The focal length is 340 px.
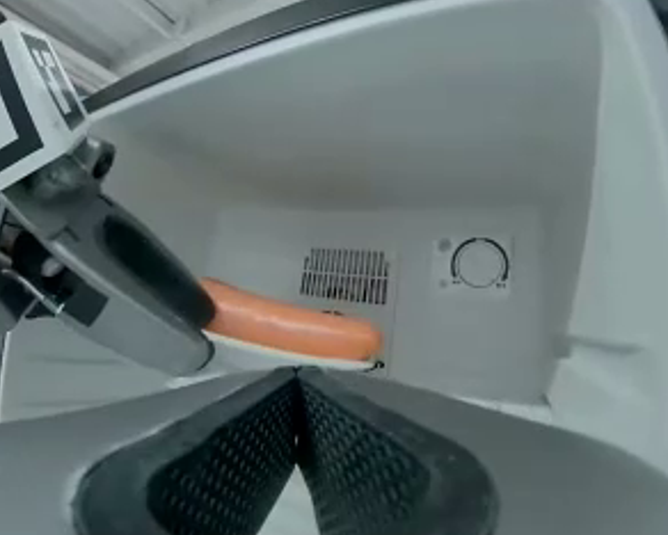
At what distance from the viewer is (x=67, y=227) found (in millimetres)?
122

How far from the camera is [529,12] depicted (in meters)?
0.088

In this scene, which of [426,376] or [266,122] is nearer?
[266,122]

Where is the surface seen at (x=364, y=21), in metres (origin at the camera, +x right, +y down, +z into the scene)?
(0.014, -0.091, 0.108)

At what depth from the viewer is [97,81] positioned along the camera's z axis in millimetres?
2010

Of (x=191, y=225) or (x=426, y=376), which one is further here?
(x=191, y=225)

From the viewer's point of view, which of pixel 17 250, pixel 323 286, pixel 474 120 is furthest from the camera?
pixel 323 286

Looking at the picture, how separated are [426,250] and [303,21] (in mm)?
216

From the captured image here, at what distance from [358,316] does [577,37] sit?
265 millimetres

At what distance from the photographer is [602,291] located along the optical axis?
0.114 metres

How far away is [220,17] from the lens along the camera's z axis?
5.302 ft

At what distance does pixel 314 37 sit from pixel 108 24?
286.8 cm

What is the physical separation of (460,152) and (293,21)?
115mm

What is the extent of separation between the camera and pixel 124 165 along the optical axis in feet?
0.867

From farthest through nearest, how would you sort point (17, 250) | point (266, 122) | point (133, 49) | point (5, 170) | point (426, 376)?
1. point (133, 49)
2. point (426, 376)
3. point (266, 122)
4. point (17, 250)
5. point (5, 170)

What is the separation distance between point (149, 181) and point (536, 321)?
1.158 feet

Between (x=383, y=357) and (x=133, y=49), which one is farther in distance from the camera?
(x=133, y=49)

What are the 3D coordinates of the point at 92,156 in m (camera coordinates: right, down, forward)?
(-0.132, -0.057, 0.156)

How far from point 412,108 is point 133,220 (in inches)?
7.04

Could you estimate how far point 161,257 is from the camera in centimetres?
19.7

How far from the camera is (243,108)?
0.171 m

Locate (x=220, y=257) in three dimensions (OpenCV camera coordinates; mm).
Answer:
(-131, -10, 391)

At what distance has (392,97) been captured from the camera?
0.475 ft
